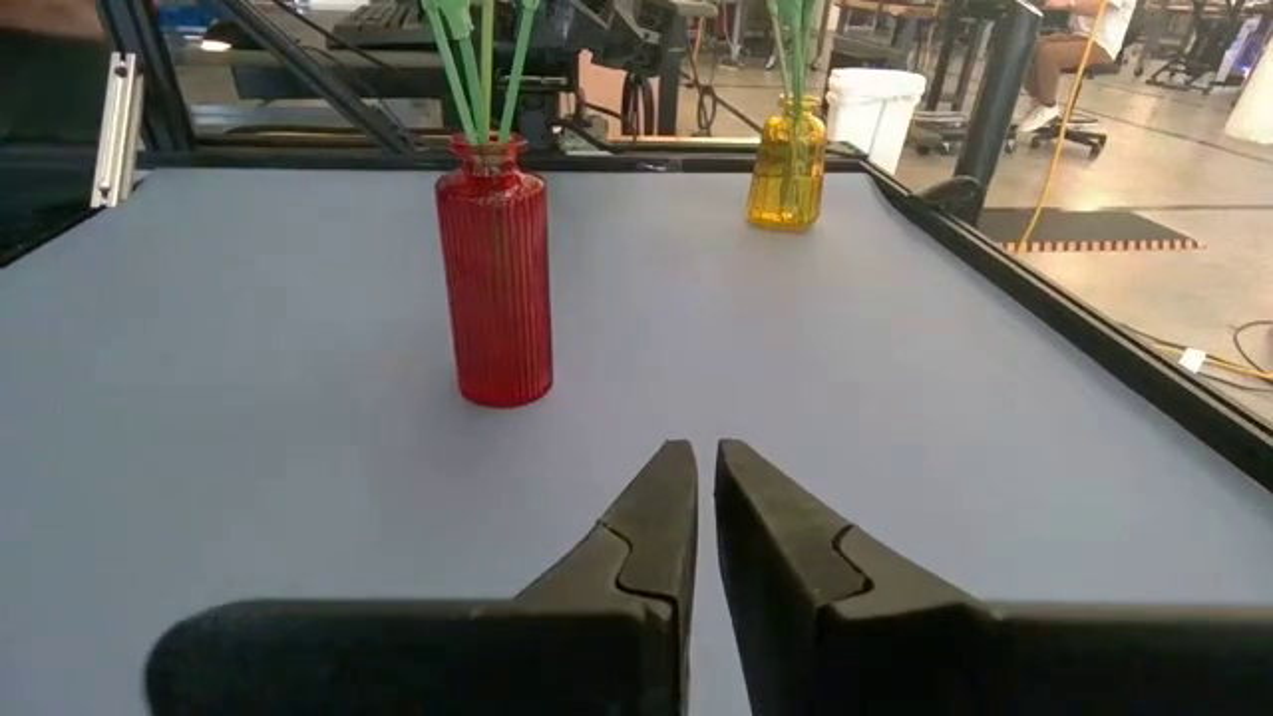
Question: Of the yellow vase at column 784, row 197 and the red vase at column 492, row 199, how many sit further left in the photo than the red vase at column 492, row 199: one or none?
1: one
2: none
Answer: 2

Question: Would moving the yellow vase at column 784, row 197 rightward in the camera view bring it horizontally closer to the red vase at column 492, row 199?
1: yes
2: no
Answer: 2

Question: With focus locked on the red vase at column 492, row 199, does the yellow vase at column 784, row 197 sit behind the focus or in front of the focus?
1: in front of the focus
2: behind the focus
Answer: 2

